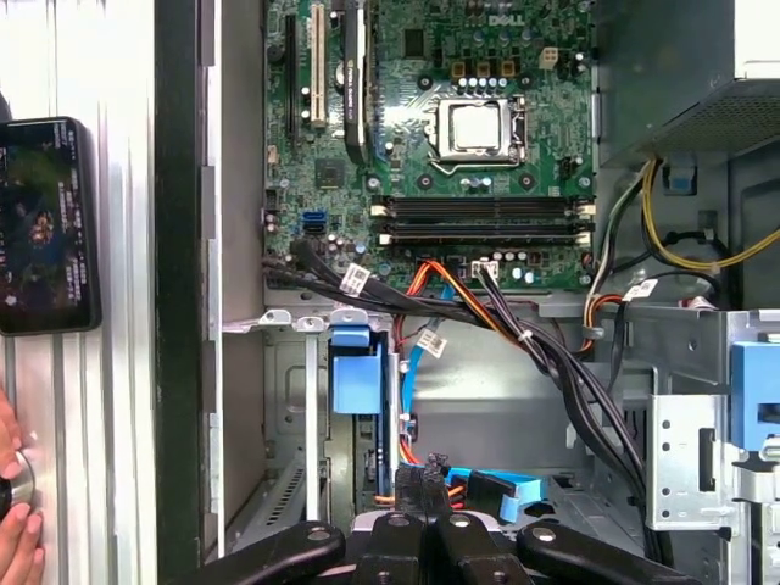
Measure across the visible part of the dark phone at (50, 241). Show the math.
True size ≈ 16.4 cm
Opposite edges: (50, 118), (50, 332)
Size in pixels = 332 - 118 = 214 px
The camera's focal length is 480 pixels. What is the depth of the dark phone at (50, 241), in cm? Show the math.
Distance from the camera = focal length · true size / size in pixels = 480 · 16.4 / 214 = 36.8 cm
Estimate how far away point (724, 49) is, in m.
0.223
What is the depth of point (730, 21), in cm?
21.9
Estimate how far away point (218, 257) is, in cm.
21.0
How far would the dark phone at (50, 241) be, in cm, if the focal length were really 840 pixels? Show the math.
Distance from the camera = focal length · true size / size in pixels = 840 · 16.4 / 214 = 64.4 cm
